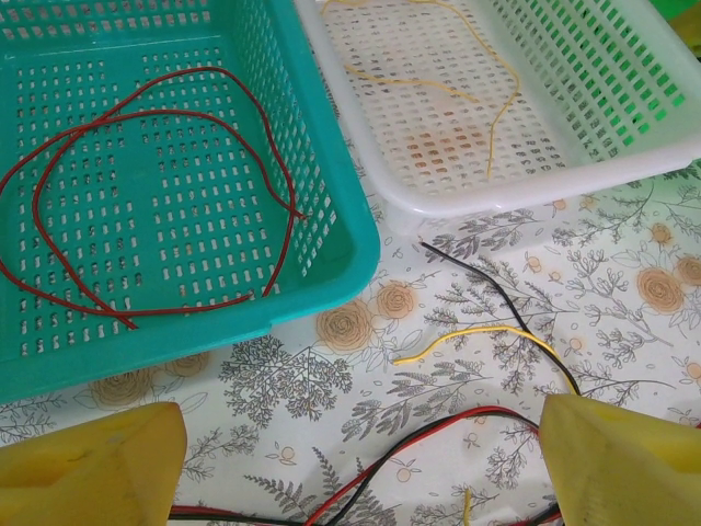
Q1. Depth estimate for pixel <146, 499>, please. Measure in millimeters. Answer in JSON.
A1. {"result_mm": 80}

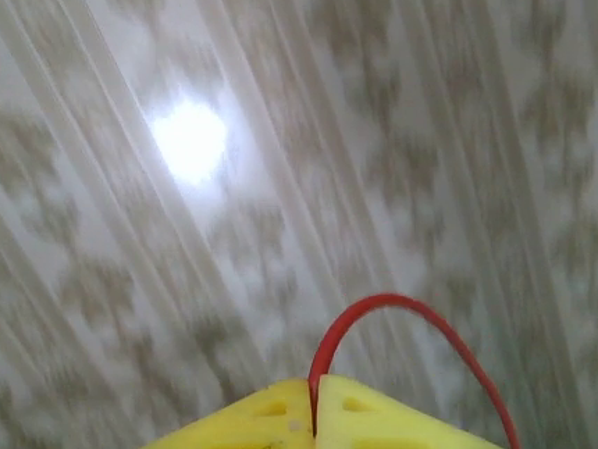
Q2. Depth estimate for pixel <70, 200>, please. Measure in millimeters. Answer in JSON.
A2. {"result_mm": 442}

